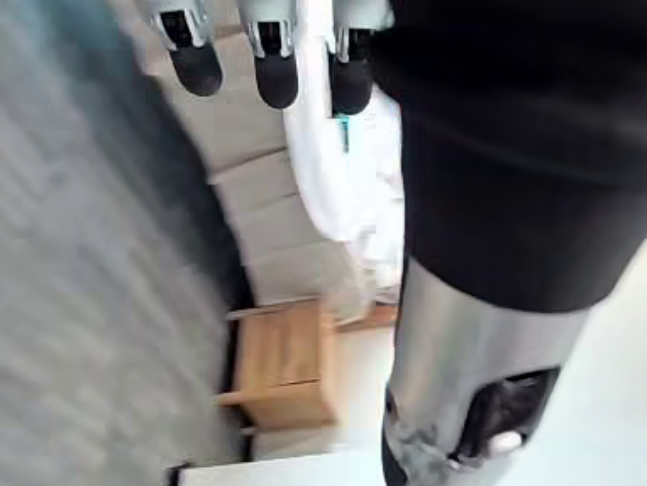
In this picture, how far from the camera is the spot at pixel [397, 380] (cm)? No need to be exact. 17
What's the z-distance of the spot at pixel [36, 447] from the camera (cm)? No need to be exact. 104
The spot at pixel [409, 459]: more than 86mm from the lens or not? yes
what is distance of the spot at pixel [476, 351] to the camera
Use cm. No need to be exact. 13
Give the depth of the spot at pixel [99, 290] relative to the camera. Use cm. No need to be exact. 129
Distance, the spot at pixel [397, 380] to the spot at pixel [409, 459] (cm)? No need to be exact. 3
